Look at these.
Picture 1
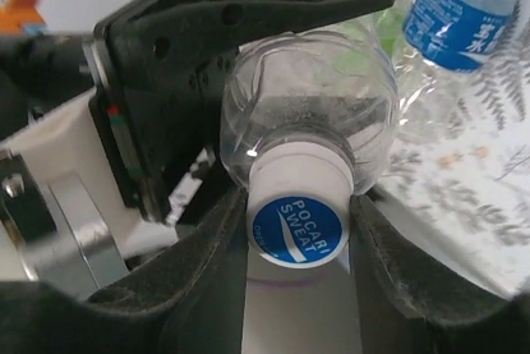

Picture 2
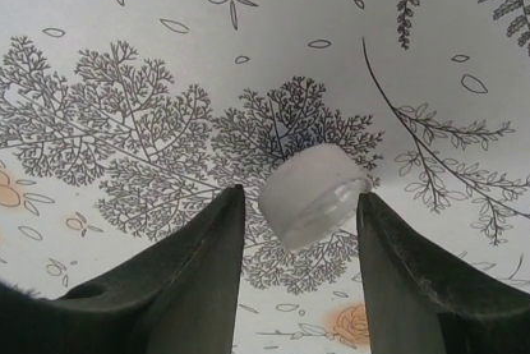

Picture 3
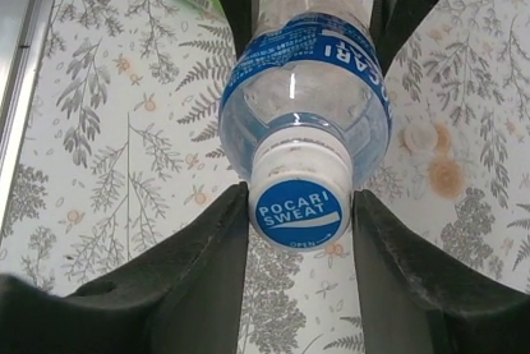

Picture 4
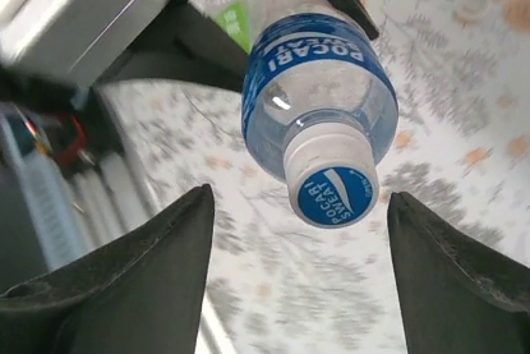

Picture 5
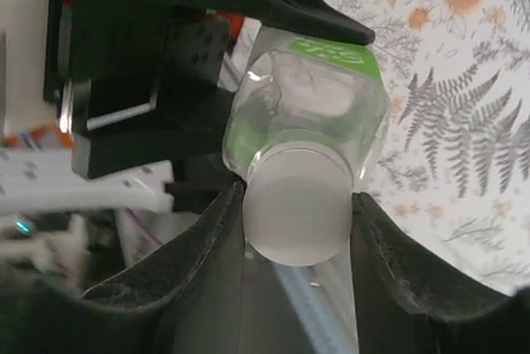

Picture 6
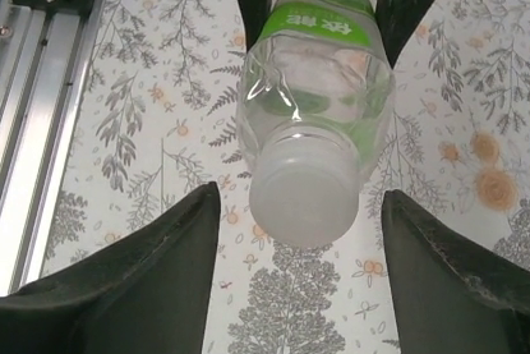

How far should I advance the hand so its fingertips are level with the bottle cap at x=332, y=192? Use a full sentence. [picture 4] The forward distance from the fingertips along the gripper's pointing direction to the bottle cap at x=332, y=192 is 0.007 m.
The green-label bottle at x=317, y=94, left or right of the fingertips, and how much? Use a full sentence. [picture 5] Centering the tool tip on the green-label bottle at x=317, y=94 calls for a sideways translation of 0.005 m right.
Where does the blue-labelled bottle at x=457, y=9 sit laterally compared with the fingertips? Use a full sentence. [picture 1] Measured left/right from the fingertips, the blue-labelled bottle at x=457, y=9 sits 0.096 m right.
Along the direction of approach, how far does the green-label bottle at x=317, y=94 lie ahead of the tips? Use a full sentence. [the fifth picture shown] Along the tool axis, the green-label bottle at x=317, y=94 sits beyond the tool tip by 0.042 m.
